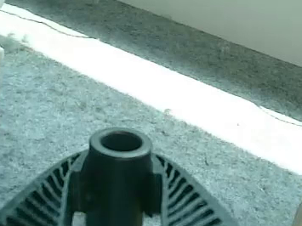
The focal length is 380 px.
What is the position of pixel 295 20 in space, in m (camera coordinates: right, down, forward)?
(0.163, -0.105, 0.435)

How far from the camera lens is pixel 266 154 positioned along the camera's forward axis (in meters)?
0.328

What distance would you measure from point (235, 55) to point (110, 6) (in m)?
0.175

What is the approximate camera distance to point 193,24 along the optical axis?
0.490m

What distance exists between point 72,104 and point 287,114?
0.679 feet

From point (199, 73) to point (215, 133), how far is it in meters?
0.092

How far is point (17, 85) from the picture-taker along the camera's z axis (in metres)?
0.336

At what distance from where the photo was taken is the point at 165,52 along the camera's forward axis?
16.90 inches

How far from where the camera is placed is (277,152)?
332 millimetres

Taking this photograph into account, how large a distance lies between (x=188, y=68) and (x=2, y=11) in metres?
0.225

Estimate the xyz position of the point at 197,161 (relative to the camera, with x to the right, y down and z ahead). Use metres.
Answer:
(0.037, 0.038, 0.306)

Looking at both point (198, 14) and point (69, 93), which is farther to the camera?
point (198, 14)

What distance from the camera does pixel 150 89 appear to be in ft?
1.210

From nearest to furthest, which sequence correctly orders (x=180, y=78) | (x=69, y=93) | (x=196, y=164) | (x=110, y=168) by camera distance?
(x=110, y=168) → (x=196, y=164) → (x=69, y=93) → (x=180, y=78)

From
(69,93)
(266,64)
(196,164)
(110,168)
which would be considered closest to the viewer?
(110,168)

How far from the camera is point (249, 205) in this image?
0.281 meters

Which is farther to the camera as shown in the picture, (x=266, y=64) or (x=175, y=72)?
(x=266, y=64)

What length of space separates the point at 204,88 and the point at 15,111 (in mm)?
184

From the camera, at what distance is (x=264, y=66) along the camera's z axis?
0.444 metres

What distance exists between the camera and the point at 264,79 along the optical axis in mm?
422

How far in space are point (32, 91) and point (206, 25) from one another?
0.811ft

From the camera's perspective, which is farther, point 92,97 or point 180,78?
point 180,78

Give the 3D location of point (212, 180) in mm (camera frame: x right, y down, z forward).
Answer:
(46, 50, 293)
